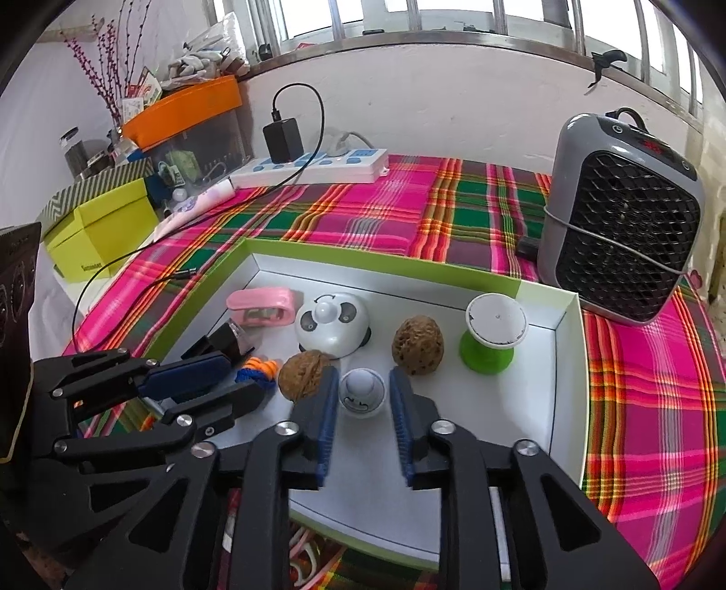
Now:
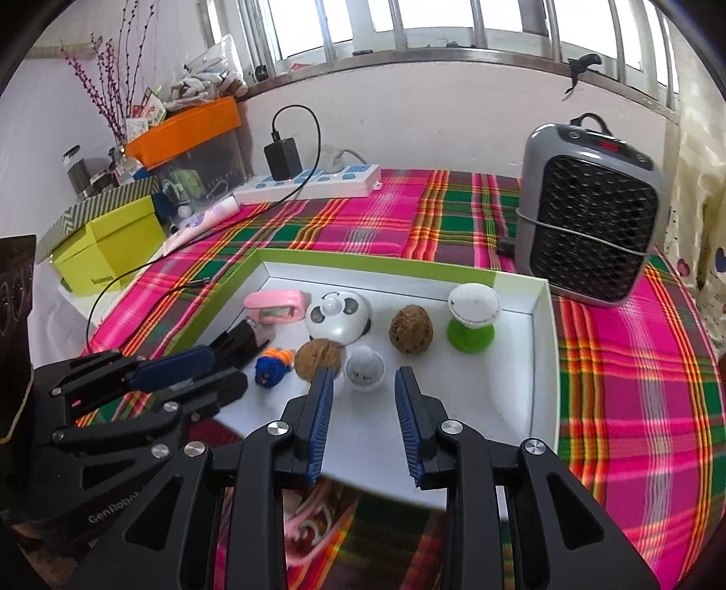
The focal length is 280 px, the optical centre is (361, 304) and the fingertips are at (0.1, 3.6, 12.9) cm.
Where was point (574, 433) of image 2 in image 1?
[591, 470]
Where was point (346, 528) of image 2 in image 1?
[333, 570]
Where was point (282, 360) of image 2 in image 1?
[265, 374]
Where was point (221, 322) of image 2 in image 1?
[204, 320]
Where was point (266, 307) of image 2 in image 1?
[251, 308]
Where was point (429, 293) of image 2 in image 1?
[439, 298]
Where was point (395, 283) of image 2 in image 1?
[401, 285]
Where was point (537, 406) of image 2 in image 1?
[557, 439]
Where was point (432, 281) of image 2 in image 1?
[443, 285]
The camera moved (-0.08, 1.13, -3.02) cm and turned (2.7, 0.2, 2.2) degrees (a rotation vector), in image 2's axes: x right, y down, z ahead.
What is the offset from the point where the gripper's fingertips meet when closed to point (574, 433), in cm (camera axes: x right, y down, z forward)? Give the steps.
Same point in image 1: (591, 470)
Lens distortion: too large to triangulate
Depth ≈ 11.5 cm
Right of the camera ≈ 12.5 cm
Down from the camera ≈ 7.6 cm
Offset = (right, down, depth) - fingertips = (12.5, 7.6, 11.5) - (0.1, 3.6, 12.9) = (12.4, 4.0, -1.4) cm
Between the fingers? no
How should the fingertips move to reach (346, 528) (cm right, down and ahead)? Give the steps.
Same point in image 1: (333, 570)
Lens distortion: too large to triangulate
Depth ≈ 10.7 cm
Right of the camera ≈ -0.7 cm
Down from the camera ≈ 11.3 cm
Offset = (right, down, depth) - fingertips = (-0.7, 11.3, 10.7) - (0.1, 3.6, 12.9) = (-0.8, 7.7, -2.2) cm
Between the fingers? no
